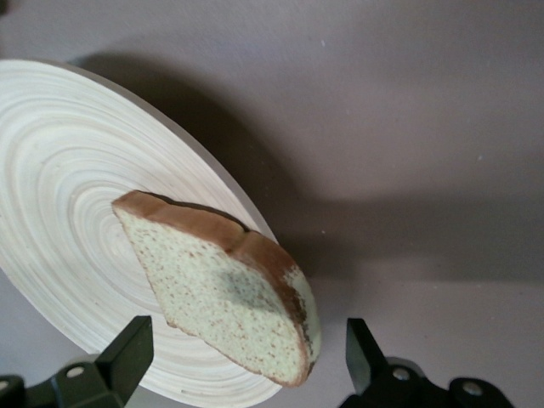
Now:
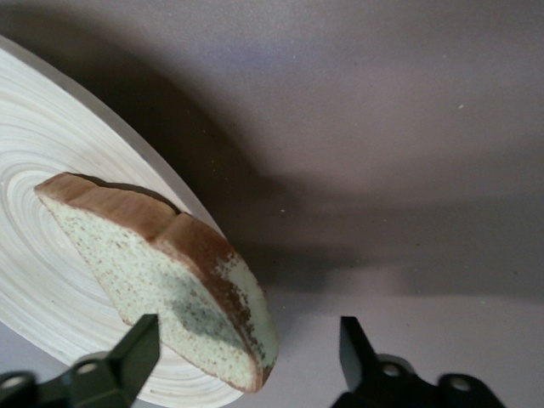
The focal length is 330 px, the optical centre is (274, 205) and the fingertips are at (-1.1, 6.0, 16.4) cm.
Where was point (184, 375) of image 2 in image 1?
[217, 376]
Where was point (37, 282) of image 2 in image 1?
[85, 285]
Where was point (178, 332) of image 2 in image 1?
[230, 332]
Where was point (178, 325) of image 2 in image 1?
[232, 325]
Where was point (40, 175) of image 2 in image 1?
[111, 191]
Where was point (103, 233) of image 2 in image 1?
[177, 244]
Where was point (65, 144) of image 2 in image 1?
[143, 168]
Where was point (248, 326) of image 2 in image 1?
[304, 325]
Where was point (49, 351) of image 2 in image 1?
[88, 350]
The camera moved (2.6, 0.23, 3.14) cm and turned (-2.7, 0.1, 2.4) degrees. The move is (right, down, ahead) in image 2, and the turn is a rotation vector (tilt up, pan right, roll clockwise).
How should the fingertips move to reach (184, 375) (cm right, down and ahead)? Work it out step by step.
Same point in image 1: (217, 376)
Lens distortion: small
Corrected for the turn = (217, 376) rotated by (2.7, -0.1, -2.4) degrees = (224, 359)
Parallax in x = 224 - 184 = 40 px
Pixels from centre = 224 - 274 = -50 px
Depth = (focal length * move right - pixels from centre * move ahead) / parallax = (330 * 2.6 - (-50) * 3.14) / 40 = (858 - (-157)) / 40 = 1015 / 40 = 25.4 cm
Right of the camera ≈ -7.0 cm
Down from the camera ≈ 13.2 cm
From the fingertips = (right, down, depth) - fingertips = (-7.0, 13.2, 25.4) - (-1.1, 6.0, 16.4) = (-5.9, 7.2, 9.0) cm
Would closing now pinch that exact spot? no
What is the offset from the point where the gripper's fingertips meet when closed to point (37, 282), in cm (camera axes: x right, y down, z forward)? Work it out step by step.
Same point in image 1: (85, 285)
Lens distortion: small
Corrected for the turn = (85, 285) rotated by (2.7, -0.1, -2.4) degrees = (89, 277)
Parallax in x = 89 - 37 = 52 px
Pixels from centre = 89 - 274 = -185 px
Depth = (focal length * move right - pixels from centre * move ahead) / parallax = (330 * 2.6 - (-185) * 3.14) / 52 = (858 - (-580.9)) / 52 = 1438.9 / 52 = 27.7 cm
Right of the camera ≈ -20.1 cm
Down from the camera ≈ 6.6 cm
From the fingertips = (right, down, depth) - fingertips = (-20.1, 6.6, 27.7) - (-1.1, 6.0, 16.4) = (-19.0, 0.6, 11.3) cm
Would closing now pinch that exact spot? no
